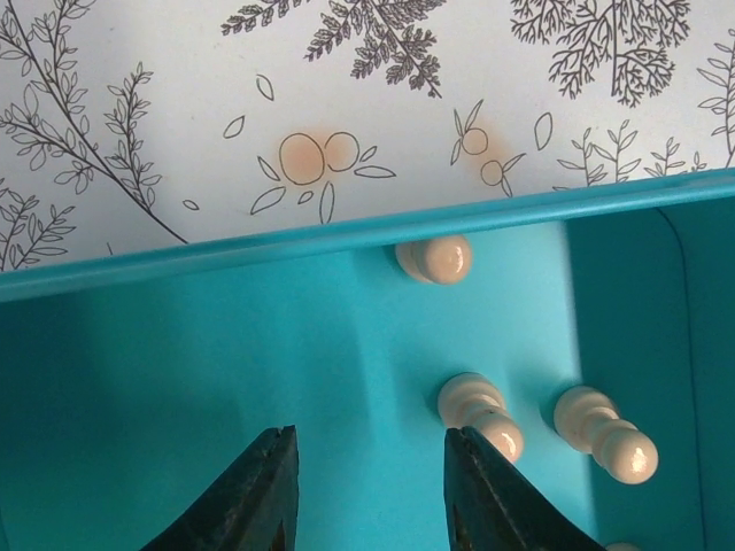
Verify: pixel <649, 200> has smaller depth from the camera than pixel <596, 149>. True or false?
True
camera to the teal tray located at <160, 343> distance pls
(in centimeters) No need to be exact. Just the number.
12
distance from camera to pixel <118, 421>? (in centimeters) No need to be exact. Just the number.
13
